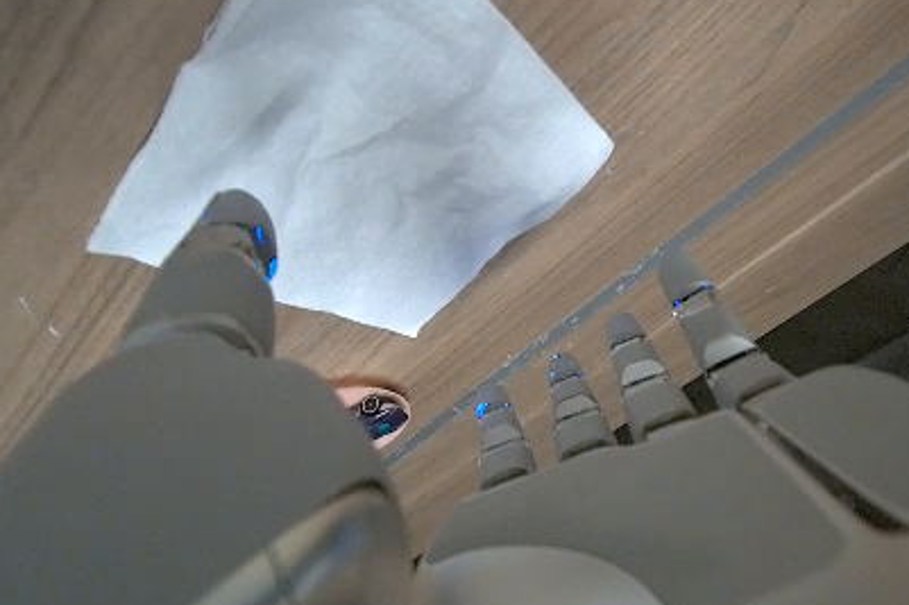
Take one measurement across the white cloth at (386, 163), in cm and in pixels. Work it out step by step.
Real size ≈ 13.8 cm
Opposite edges: (200, 52), (509, 238)
Size in pixels = √((509 - 200)² + (238 - 52)²) = 361 px
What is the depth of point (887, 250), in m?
0.463
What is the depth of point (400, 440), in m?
0.394
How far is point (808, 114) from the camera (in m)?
0.270
